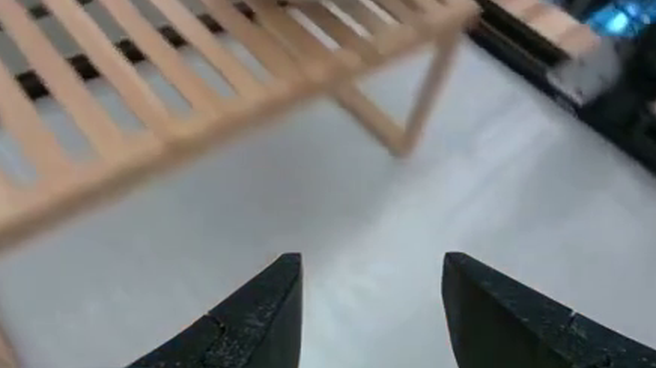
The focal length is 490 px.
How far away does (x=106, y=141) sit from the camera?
241 mm

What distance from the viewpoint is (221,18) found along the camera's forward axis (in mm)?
308

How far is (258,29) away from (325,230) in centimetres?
20.0

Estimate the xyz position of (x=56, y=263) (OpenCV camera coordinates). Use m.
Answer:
(-0.215, 0.063, 0.383)

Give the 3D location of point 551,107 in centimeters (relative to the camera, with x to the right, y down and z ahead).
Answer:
(28.1, -9.6, 61.1)

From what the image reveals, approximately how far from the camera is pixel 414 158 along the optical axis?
1.701 ft

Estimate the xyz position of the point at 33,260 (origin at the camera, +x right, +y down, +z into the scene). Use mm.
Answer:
(-232, 61, 381)

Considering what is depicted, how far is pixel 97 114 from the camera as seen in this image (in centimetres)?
24.9

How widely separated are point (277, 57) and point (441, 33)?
0.418 feet

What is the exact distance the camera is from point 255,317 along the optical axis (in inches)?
2.89

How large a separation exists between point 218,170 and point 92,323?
6.80 inches

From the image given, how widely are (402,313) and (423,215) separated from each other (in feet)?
0.348

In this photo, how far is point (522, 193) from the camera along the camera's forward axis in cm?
51.7

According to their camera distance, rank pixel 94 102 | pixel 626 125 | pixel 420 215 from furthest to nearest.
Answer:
1. pixel 626 125
2. pixel 420 215
3. pixel 94 102

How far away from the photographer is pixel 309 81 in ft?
0.953

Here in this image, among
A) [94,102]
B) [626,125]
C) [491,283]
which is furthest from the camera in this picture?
[626,125]

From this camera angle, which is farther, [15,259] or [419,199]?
[419,199]

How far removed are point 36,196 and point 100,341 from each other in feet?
0.588

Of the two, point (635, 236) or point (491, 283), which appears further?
point (635, 236)

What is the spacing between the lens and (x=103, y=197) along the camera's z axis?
229 mm

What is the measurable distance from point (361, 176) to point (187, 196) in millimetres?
170

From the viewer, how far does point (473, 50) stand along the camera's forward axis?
0.653 m

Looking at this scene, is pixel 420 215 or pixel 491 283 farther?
pixel 420 215
